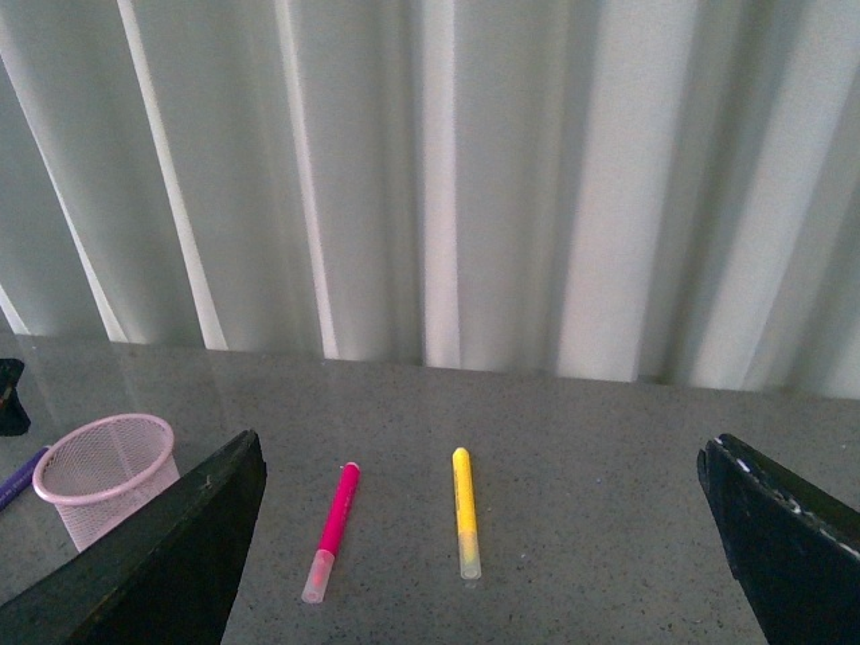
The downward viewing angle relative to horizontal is 28°.
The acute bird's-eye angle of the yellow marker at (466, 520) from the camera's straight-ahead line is 1°.
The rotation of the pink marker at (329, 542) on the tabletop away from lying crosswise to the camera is 84°.
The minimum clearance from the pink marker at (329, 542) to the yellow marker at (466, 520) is 3 inches.
